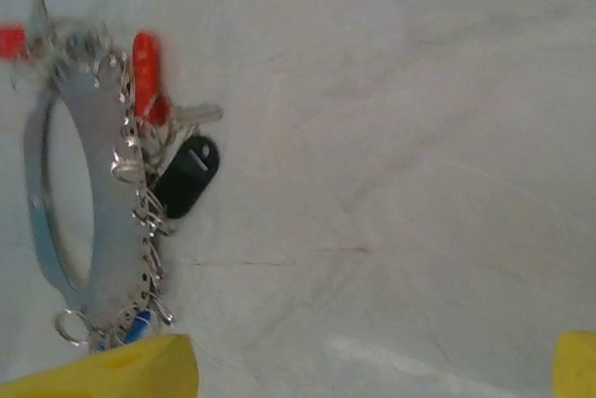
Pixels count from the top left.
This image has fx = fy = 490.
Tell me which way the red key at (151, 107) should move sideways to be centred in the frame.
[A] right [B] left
A
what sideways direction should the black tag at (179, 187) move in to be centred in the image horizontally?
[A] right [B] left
A
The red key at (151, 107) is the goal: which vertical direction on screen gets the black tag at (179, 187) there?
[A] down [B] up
B
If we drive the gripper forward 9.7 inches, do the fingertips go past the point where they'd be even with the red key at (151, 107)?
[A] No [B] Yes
B
